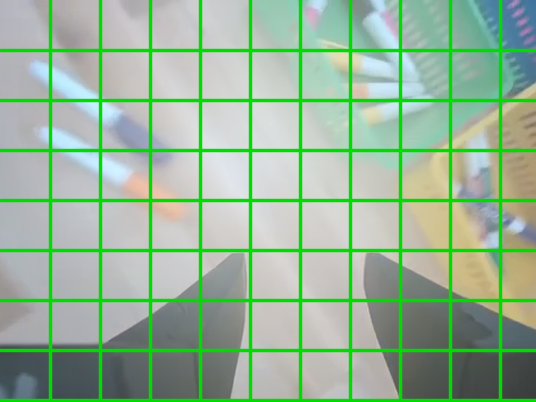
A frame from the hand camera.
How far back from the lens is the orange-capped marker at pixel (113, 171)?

Somewhere near 19.9 cm.

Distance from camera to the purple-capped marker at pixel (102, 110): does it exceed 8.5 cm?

yes

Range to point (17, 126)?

I'd say 19.8 cm.

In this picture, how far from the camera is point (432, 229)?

24.1 cm.

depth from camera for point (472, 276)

About 22.7 cm from the camera.

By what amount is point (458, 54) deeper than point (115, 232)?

Something like 3.2 cm.

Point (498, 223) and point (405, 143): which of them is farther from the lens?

Point (498, 223) is further away.

